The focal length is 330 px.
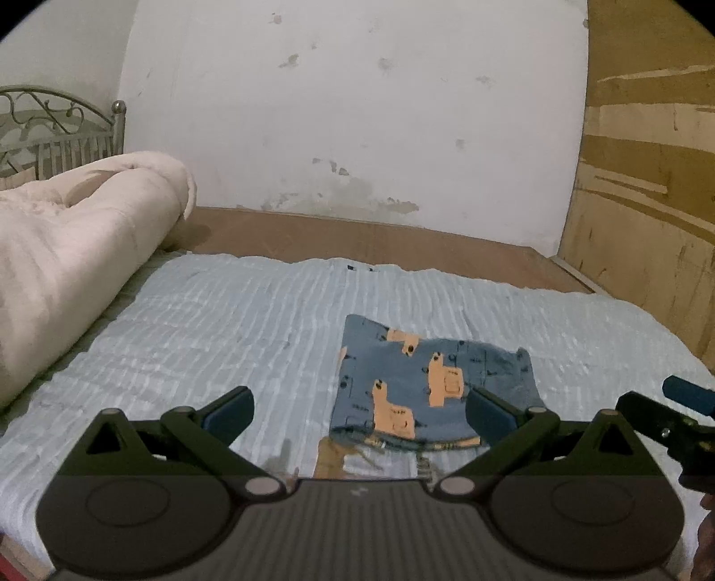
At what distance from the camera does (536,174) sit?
49.86 inches

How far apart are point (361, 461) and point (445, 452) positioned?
0.074 m

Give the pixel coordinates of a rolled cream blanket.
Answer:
[76, 250]

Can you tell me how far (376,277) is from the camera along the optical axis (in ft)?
2.086

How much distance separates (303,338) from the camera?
43.2 centimetres

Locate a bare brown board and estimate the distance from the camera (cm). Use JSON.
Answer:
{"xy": [367, 242], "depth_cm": 107.7}

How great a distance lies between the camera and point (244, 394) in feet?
0.414

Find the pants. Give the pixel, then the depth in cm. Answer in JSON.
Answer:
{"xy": [425, 385], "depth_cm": 33.0}

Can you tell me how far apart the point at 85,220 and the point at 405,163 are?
1.205 meters

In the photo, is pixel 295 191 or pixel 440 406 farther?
pixel 295 191

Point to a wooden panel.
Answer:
(648, 179)

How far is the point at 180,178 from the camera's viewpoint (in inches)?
27.73

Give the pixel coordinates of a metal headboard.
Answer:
(54, 130)

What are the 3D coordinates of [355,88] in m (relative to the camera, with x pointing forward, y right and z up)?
(1.151, -0.025, 0.917)

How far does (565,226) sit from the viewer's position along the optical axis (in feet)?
4.395

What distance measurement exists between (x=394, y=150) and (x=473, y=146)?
0.340 m

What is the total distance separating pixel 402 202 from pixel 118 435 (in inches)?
55.46

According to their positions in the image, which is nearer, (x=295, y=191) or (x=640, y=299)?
(x=640, y=299)

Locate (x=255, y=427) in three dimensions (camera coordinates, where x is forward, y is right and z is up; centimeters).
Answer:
(27.2, -9.5, -10.4)

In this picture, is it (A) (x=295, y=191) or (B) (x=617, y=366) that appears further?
(A) (x=295, y=191)

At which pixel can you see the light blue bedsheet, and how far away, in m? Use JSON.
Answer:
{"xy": [215, 322], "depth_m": 0.433}

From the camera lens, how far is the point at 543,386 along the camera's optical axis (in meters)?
0.369

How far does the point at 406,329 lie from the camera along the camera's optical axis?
476mm
